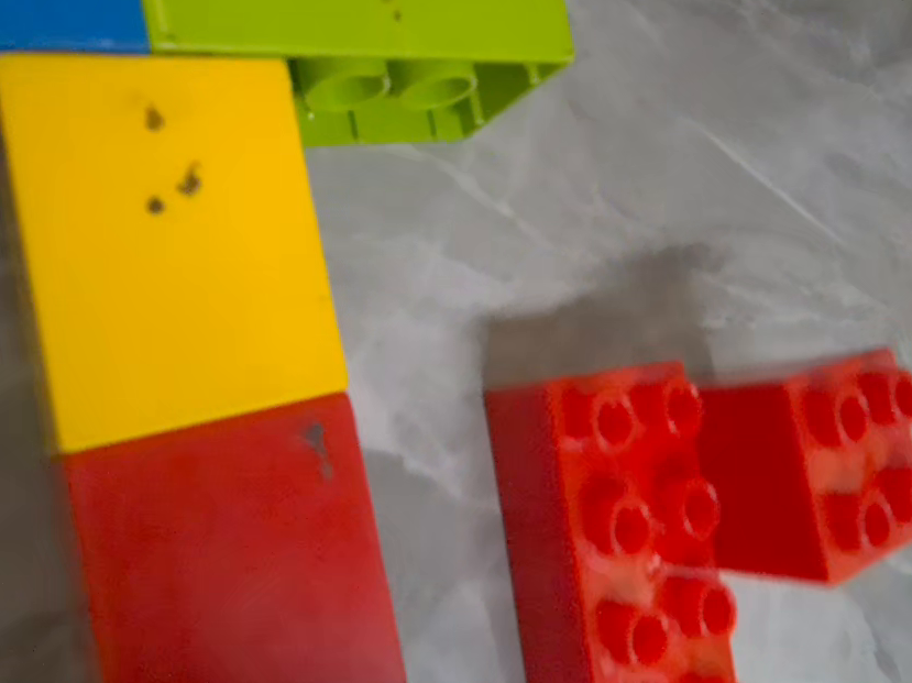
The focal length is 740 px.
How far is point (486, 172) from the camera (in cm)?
14.2
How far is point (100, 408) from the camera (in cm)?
7.4
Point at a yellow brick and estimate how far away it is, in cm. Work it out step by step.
Position in the image: (152, 151)
Opposite edges: (133, 57), (202, 422)
Size in pixels = sqrt((202 - 133)^2 + (422 - 57)^2) = 371 px
Real size: about 3.8 cm
Depth = focal length * real size / size in pixels = 740 * 3.8 / 371 = 7.6 cm
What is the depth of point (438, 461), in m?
0.13
